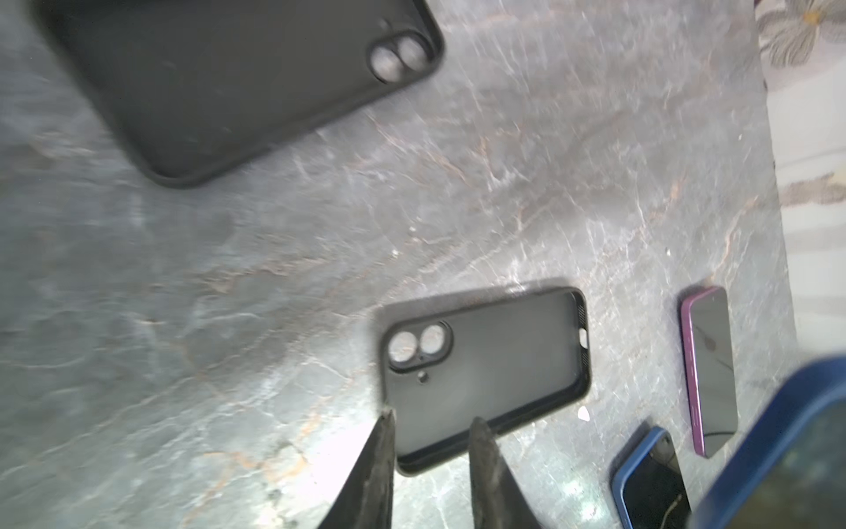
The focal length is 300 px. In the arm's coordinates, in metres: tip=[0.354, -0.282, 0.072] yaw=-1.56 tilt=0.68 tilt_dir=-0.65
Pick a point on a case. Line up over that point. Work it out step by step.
Case: at (485, 366)
Going straight down, the gripper lands at: (373, 373)
Offset right in the image ≈ 0.070 m
Offset up in the image ≈ -0.006 m (measured in the arm's xy plane; from this camera angle, the point appears above the landing spot)
Image right, in the arm's axes = (cos(yaw), sin(yaw)) = (cos(-1.56), sin(-1.56)) = (0.011, -1.000)
Image up, in the arm's axes = (-sin(yaw), cos(yaw)) = (1.000, 0.011)
Move = offset right × image right + offset up × image up = 0.070 × (0.011, -1.000) + (-0.006) × (1.000, 0.011) = (-0.005, -0.070) m
Target = tip + move = (0.354, -0.282) + (-0.005, -0.070) = (0.349, -0.352) m
Distance to move = √((-0.005)² + (-0.070)²) = 0.070 m
Lined up already (within 0.02 m)? 0.070 ≥ 0.02, so no
